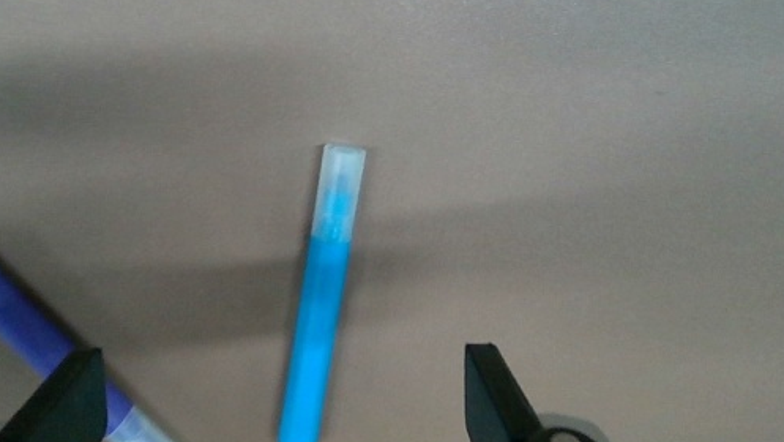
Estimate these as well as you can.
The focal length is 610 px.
the blue marker at (341,174) from fingertips, gripper axes: 0.02 m to the right, 0.04 m up, 0.07 m forward
